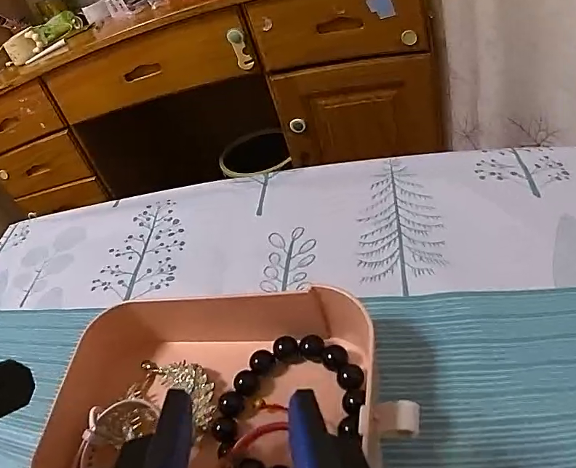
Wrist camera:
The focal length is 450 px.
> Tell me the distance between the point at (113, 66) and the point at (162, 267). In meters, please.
roughly 0.700 meters
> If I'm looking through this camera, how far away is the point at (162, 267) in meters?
roughly 0.345 meters
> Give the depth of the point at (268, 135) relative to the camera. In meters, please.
roughly 1.287 meters
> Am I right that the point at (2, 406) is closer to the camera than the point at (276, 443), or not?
yes
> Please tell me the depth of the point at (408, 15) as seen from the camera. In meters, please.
roughly 0.745 meters
